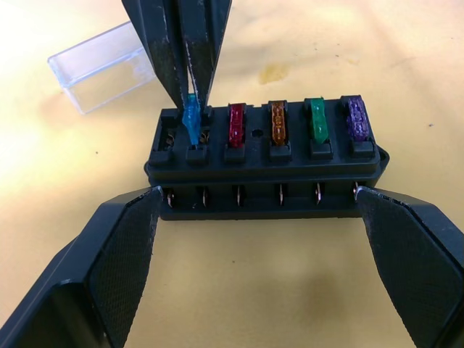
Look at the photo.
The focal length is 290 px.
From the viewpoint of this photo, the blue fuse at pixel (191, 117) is 12.1 cm away.
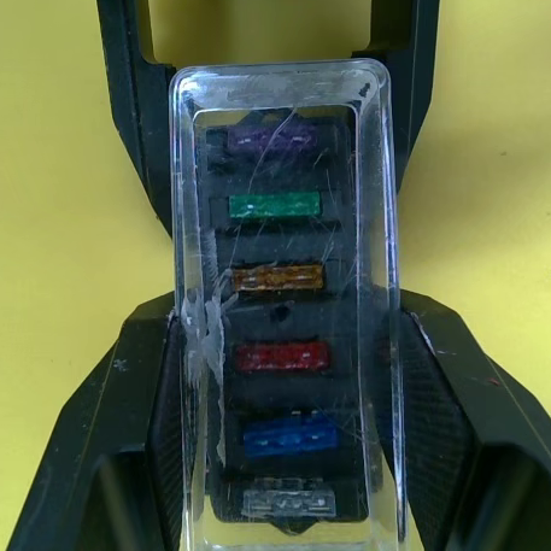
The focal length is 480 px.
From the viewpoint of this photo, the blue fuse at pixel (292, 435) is 8.9 cm away.
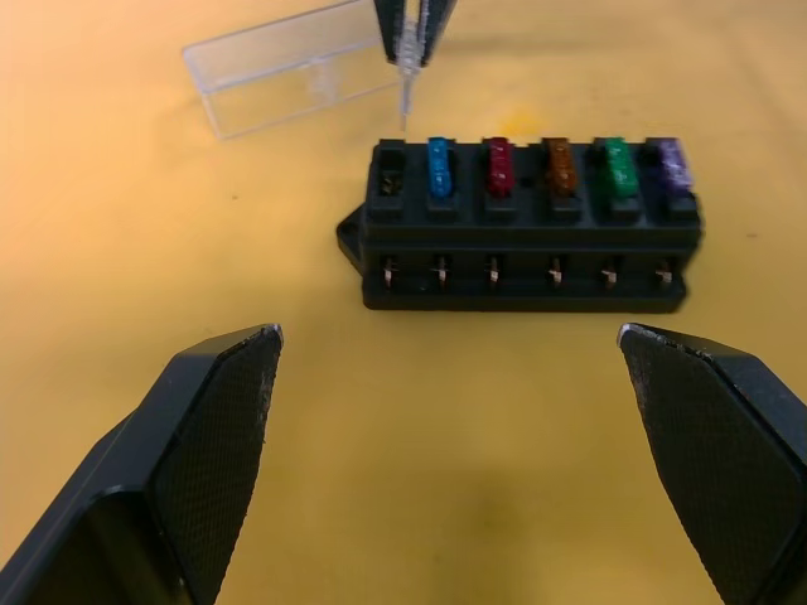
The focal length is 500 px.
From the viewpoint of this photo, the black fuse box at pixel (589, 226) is 13.7 cm away.
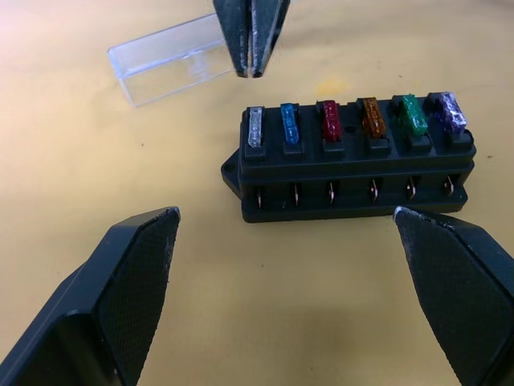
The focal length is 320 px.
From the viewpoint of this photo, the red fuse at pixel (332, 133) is 12.7 cm away.
